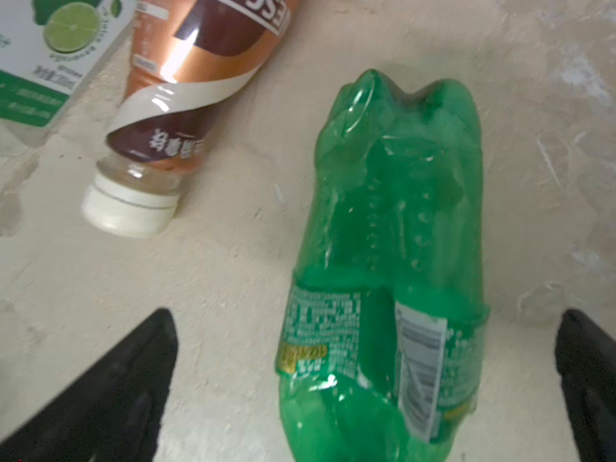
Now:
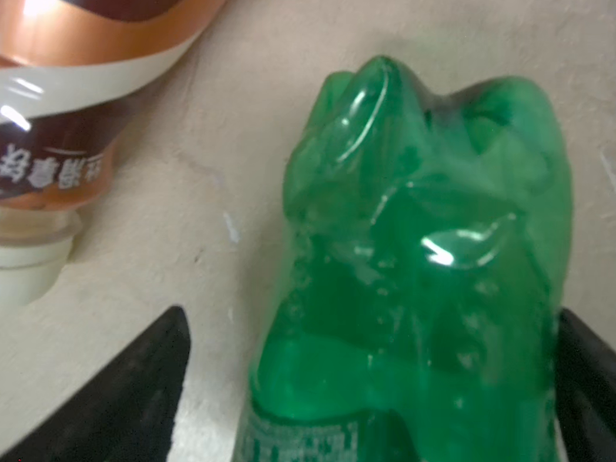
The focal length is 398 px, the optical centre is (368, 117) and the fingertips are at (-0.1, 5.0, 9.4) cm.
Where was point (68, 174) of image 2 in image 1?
[185, 149]
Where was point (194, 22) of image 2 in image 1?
[260, 56]
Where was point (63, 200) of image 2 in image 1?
[182, 165]
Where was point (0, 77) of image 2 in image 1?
[156, 88]
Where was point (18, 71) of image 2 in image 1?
[165, 85]
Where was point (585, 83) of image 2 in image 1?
[525, 91]
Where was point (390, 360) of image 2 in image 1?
[378, 252]
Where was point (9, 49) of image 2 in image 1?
[162, 73]
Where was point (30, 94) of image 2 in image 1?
[170, 99]
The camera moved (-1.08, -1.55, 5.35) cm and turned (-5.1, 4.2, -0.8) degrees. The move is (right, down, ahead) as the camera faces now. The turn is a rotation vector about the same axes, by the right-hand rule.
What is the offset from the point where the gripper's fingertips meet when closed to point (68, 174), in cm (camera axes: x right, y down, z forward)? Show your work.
Same point in image 1: (185, 149)
Lens distortion: small
With the camera's turn undone = (185, 149) rotated by (5.1, -4.2, 0.8) degrees = (149, 111)
Disparity in x = 149 - 68 = 81 px
Pixels from centre = 149 - 368 = -219 px
Depth = (focal length · move right - pixels from centre · move ahead) / disparity = (398 · (-1.08) - (-219) · 5.35) / 81 = (-429.84 - (-1171.65)) / 81 = 741.81 / 81 = 9.2 cm
Right of the camera = (x - centre x) · depth / focal length = (68 - 368) · 9.2 / 398 = -6.9 cm
Down from the camera = (y - centre y) · depth / focal length = (174 - 117) · 9.2 / 398 = 1.3 cm
Offset = (right, down, depth) - fingertips = (-6.9, 1.3, 9.2) - (-0.1, 5.0, 9.4) = (-6.8, -3.7, -0.2) cm
Between the fingers? no
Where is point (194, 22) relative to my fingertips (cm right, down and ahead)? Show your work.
Same point in image 1: (260, 56)
Lens distortion: small
With the camera's turn undone = (260, 56) rotated by (5.1, -4.2, 0.8) degrees = (227, 15)
Disparity in x = 227 - 194 = 33 px
Pixels from centre = 227 - 368 = -141 px
Depth = (focal length · move right - pixels from centre · move ahead) / disparity = (398 · (-1.08) - (-141) · 5.35) / 33 = (-429.84 - (-754.35)) / 33 = 324.51 / 33 = 9.8 cm
Right of the camera = (x - centre x) · depth / focal length = (194 - 368) · 9.8 / 398 = -4.3 cm
Down from the camera = (y - centre y) · depth / focal length = (22 - 117) · 9.8 / 398 = -2.3 cm
Offset = (right, down, depth) - fingertips = (-4.3, -2.3, 9.8) - (-0.1, 5.0, 9.4) = (-4.2, -7.3, 0.4) cm
Between the fingers? no
